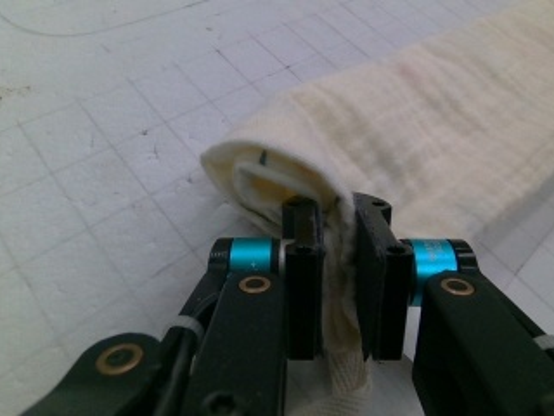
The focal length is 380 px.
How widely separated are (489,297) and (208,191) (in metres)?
0.087

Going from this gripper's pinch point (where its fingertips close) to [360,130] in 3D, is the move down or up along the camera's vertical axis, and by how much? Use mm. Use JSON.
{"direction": "up", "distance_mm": 33}

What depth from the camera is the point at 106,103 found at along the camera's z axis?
0.462 feet

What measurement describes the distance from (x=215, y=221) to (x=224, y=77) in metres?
0.073

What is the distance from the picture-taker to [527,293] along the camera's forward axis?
111 millimetres

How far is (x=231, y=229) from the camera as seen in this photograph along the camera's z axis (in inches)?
4.11

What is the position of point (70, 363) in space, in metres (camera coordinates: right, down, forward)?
(-0.051, 0.039, 0.095)

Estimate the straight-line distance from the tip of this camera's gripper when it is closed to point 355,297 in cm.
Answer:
2.5

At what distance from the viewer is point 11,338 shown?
0.317 ft

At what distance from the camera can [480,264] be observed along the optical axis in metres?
0.112

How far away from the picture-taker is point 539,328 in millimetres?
61

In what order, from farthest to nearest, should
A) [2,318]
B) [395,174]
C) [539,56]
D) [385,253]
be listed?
[539,56]
[395,174]
[2,318]
[385,253]

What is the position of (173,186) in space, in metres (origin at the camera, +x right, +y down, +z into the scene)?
(-0.034, -0.007, 0.126)

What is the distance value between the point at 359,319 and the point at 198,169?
0.243 feet

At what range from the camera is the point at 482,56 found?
0.558 ft

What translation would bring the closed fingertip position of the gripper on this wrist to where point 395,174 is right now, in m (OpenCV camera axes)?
(0.023, -0.018, 0.008)

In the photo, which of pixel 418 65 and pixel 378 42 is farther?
pixel 378 42

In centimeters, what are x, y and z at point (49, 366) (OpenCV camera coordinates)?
(-5.6, 3.9, 9.5)

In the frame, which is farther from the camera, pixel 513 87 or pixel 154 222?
pixel 513 87

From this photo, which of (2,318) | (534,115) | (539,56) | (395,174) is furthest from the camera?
(539,56)

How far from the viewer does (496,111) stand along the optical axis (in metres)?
0.155

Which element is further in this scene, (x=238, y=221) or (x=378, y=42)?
(x=378, y=42)

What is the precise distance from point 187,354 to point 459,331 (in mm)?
44

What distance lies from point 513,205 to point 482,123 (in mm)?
37

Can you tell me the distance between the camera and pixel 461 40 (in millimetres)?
174

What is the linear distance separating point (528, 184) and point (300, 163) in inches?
4.00

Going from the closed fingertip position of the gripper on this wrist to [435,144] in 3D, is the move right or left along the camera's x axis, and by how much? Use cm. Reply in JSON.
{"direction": "right", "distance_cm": 4.1}
